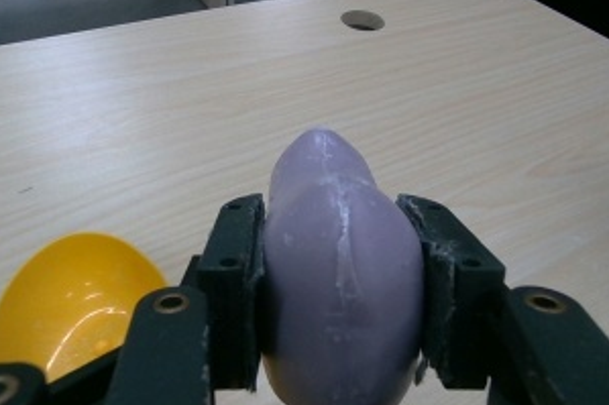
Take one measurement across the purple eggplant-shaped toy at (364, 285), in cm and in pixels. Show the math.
Physical span ≈ 2.8 cm
Edges: (267, 285), (422, 285)
Apparent span = 422 - 267 = 155 px
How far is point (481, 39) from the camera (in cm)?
49.5
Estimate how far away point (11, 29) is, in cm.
188.5
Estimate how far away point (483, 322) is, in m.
0.07
